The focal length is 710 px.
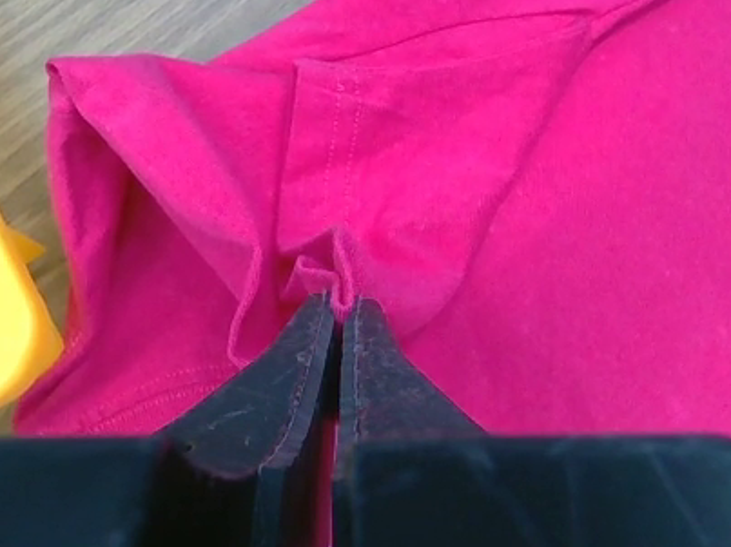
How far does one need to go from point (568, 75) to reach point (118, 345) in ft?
0.593

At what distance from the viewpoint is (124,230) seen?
229 millimetres

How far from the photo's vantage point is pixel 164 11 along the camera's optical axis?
0.270m

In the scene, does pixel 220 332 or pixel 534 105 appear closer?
pixel 220 332

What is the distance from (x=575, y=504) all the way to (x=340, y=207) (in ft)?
0.649

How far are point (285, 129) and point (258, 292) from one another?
5.7 cm

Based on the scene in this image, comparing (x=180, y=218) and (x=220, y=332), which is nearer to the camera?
(x=180, y=218)

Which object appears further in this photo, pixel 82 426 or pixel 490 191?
pixel 490 191

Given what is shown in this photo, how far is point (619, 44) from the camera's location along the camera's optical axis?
0.858ft

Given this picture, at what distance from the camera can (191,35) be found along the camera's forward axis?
26.8 cm

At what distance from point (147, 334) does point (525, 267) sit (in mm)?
126

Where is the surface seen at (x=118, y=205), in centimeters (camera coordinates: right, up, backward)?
(-7.9, 2.2, -22.5)

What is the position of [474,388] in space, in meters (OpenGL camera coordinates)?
(0.035, -0.037, -0.233)

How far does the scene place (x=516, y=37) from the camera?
0.249 metres

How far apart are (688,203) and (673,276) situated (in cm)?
2.8

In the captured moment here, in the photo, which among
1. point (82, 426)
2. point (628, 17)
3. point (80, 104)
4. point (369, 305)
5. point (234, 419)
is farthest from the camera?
point (628, 17)

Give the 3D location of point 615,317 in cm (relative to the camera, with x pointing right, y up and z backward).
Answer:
(8.4, -1.5, -23.9)

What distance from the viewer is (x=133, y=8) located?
0.885 ft

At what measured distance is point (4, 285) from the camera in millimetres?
184

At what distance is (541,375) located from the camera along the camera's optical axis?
235 mm

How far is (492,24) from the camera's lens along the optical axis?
0.818ft

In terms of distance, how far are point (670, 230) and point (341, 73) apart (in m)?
0.126

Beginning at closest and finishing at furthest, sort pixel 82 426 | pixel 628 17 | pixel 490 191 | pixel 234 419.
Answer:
pixel 234 419
pixel 82 426
pixel 490 191
pixel 628 17
